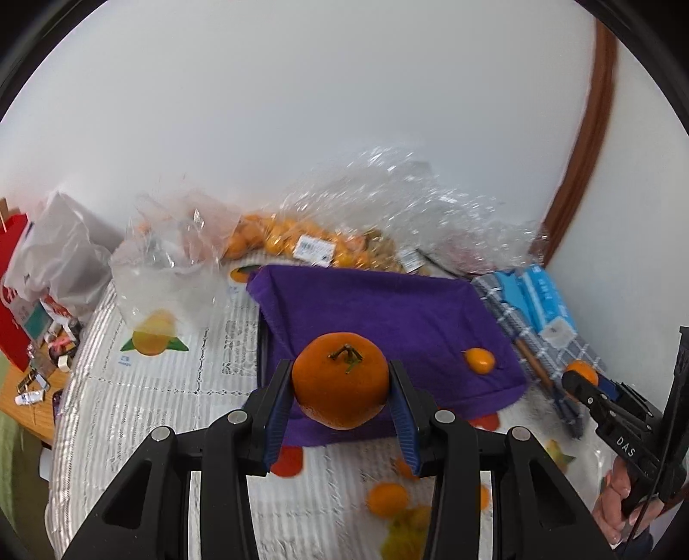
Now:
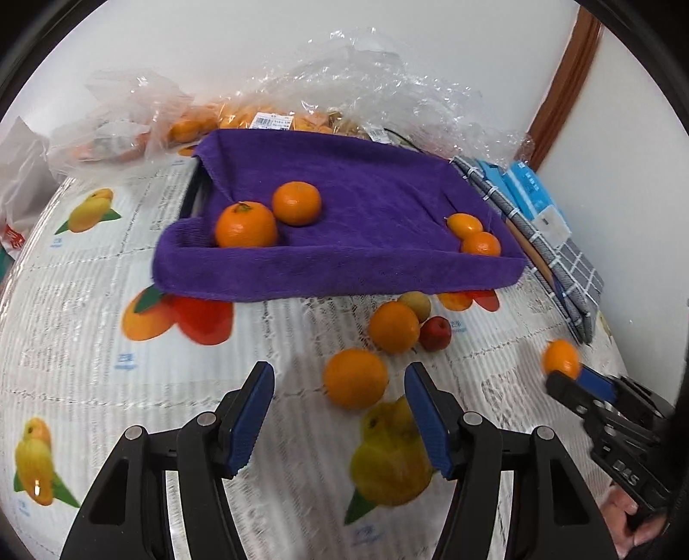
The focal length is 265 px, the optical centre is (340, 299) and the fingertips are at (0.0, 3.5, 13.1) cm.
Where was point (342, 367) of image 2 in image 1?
[380, 495]
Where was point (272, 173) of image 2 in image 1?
[319, 314]
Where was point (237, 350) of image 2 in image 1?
[307, 480]
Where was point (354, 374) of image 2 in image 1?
[387, 499]
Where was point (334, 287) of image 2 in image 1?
[374, 432]
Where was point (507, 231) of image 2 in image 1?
[516, 354]
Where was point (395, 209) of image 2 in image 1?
[421, 349]
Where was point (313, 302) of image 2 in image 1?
[359, 443]
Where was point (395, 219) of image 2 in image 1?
[421, 361]
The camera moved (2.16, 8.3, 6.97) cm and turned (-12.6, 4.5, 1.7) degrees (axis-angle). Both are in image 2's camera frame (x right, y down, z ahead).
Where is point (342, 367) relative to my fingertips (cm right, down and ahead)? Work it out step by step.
In image 1: (380, 495)
Lens distortion: too large to triangulate
Depth by eye ≈ 13.5 cm
Right of the camera = (x - centre x) × depth / focal length = (342 - 340) × 13.5 / 265 = 0.1 cm
Down from the camera = (y - centre y) × depth / focal length = (367 - 299) × 13.5 / 265 = 3.5 cm
From the fingertips = (right, down, depth) - fingertips = (0.1, 3.5, 13.5) - (0.0, 3.5, 13.1) = (0.1, 0.0, 0.4) cm
Would closing now pinch that exact spot? yes
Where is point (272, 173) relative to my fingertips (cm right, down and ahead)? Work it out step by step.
In image 1: (319, 314)
Lens distortion: too large to triangulate
Depth by eye ≈ 25.4 cm
Right of the camera ≈ -7.2 cm
Down from the camera ≈ -13.4 cm
From the fingertips = (right, down, depth) - fingertips = (-7.2, -13.4, 25.4) - (0.0, 3.5, 13.1) = (-7.2, -16.9, 12.3) cm
Would closing now pinch that exact spot? no
